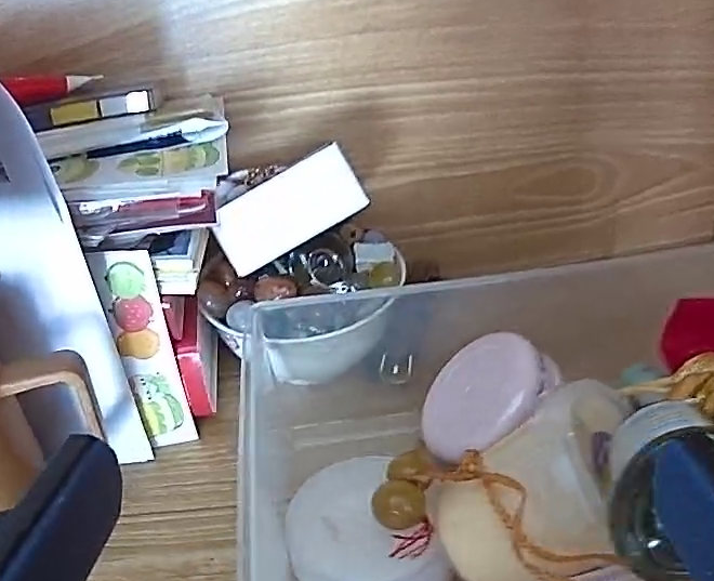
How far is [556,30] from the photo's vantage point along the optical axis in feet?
1.158

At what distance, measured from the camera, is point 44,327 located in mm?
259

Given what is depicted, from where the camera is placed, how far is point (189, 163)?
0.268 meters

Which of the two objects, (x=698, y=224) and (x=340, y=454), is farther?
(x=698, y=224)

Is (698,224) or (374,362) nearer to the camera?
(374,362)

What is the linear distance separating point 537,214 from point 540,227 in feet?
0.033

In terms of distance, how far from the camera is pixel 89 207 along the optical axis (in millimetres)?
248

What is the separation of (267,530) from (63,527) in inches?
4.94

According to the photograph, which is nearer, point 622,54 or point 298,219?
point 298,219

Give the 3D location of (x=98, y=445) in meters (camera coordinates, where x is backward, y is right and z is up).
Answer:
(-0.105, -0.044, -0.026)

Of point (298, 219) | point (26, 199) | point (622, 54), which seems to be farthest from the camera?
point (622, 54)

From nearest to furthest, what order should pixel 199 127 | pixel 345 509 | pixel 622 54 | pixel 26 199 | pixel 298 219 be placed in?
pixel 26 199
pixel 345 509
pixel 199 127
pixel 298 219
pixel 622 54

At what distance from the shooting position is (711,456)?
3.79 inches

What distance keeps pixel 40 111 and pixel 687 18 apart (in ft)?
1.236

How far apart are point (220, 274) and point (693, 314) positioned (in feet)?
0.715

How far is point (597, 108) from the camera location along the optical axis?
1.251 feet

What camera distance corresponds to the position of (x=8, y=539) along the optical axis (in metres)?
0.079

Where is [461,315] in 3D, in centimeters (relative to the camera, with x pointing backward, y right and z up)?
(-30.1, 4.7, -1.1)

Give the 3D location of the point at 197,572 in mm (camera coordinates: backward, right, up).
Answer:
(-255, -67, -118)

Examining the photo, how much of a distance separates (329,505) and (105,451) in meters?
0.152

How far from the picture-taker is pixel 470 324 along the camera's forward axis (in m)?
0.304

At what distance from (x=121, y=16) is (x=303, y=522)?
0.262 m

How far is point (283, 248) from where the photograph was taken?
31.3 cm
